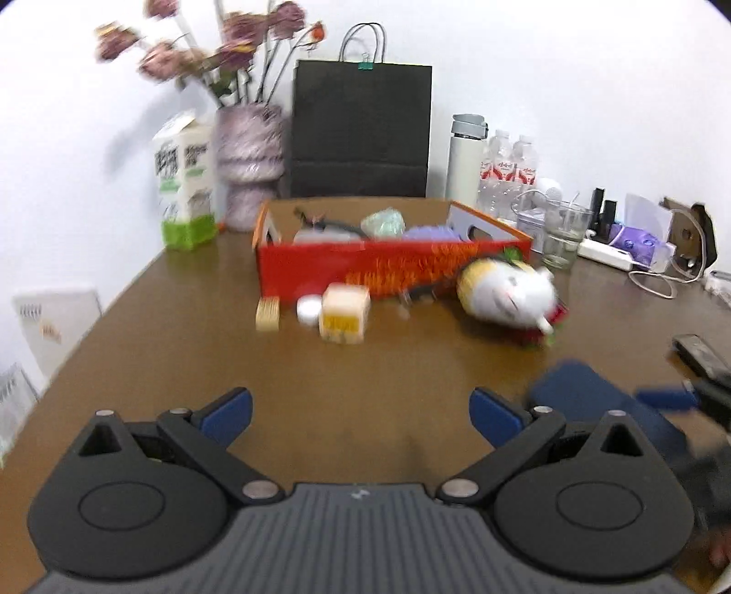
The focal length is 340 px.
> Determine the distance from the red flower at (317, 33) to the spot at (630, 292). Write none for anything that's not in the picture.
0.638 meters
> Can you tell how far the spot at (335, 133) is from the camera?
0.548 meters
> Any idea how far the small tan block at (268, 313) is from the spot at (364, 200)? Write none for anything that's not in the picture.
0.291 meters
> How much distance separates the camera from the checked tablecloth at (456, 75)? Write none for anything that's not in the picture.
none
